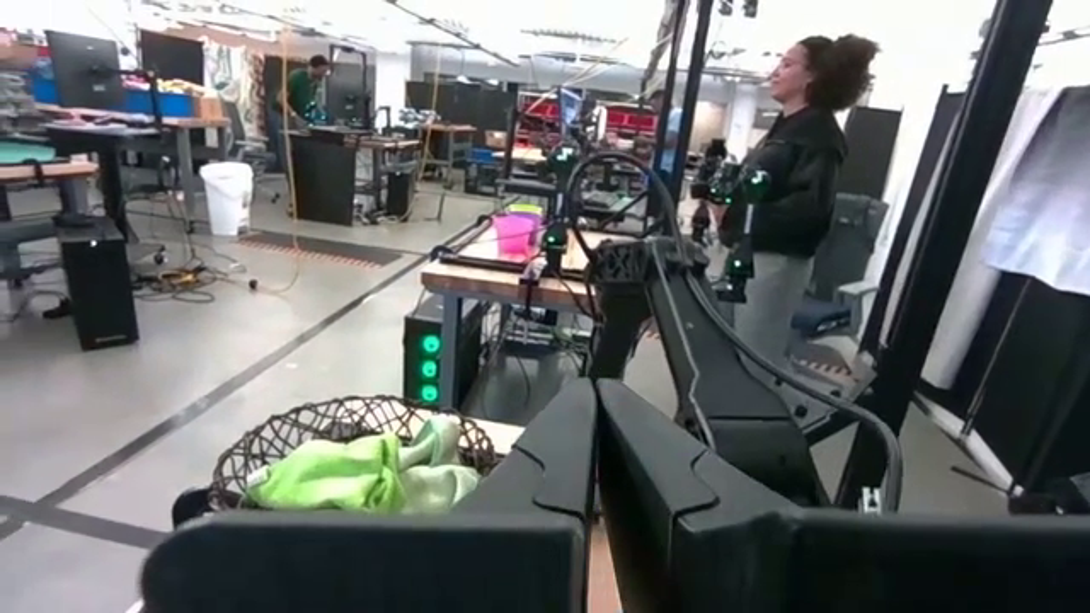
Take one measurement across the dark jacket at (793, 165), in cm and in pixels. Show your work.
Real size ≈ 51.2 cm
Edge pixels: (774, 253), (806, 110)
Apparent size = √((806 - 774)² + (253 - 110)²) = 147 px
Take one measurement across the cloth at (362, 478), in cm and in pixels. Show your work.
Real size ≈ 22.9 cm
Edge pixels: (250, 499), (456, 461)
Apparent size = √((456 - 250)² + (499 - 461)²) = 209 px
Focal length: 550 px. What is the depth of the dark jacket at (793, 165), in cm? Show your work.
Distance from the camera = focal length · real size / apparent size = 550 · 51.2 / 147 = 191.6 cm
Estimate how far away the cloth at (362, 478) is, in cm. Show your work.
Distance from the camera = focal length · real size / apparent size = 550 · 22.9 / 209 = 60.3 cm
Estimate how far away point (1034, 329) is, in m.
2.587
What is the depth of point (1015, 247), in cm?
283.7
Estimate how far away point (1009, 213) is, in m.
2.955
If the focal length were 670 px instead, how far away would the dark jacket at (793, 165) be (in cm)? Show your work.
Distance from the camera = focal length · real size / apparent size = 670 · 51.2 / 147 = 233.4 cm
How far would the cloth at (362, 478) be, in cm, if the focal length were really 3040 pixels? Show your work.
Distance from the camera = focal length · real size / apparent size = 3040 · 22.9 / 209 = 333.1 cm
